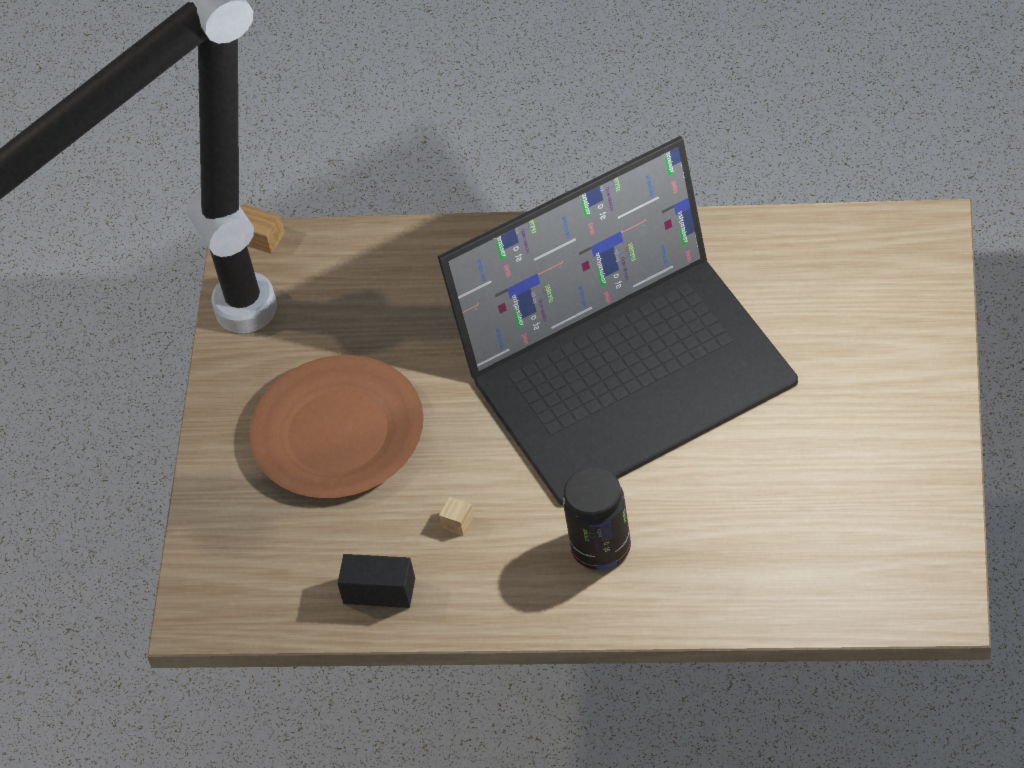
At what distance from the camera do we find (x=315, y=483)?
3.79m

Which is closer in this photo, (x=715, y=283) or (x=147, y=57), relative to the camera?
(x=147, y=57)

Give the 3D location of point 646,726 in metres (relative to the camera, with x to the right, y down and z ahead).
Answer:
(0.190, 0.483, 4.324)

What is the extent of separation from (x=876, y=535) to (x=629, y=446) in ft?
1.07

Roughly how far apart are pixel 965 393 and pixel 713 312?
1.103 ft

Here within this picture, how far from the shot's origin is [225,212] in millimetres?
3788

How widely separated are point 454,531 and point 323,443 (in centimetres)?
22.0

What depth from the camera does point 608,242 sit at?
3824 mm

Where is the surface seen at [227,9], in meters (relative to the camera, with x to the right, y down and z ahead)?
(-0.328, -0.432, 3.532)

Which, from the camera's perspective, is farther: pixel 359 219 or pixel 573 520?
pixel 359 219

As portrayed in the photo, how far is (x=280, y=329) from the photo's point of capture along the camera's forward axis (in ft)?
12.96

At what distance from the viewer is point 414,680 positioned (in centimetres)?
441.2

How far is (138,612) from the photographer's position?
14.879 feet

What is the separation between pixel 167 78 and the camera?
5.17 m

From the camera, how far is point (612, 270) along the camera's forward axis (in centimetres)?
385.6

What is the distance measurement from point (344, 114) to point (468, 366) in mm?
1322

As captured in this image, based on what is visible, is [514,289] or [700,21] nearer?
[514,289]
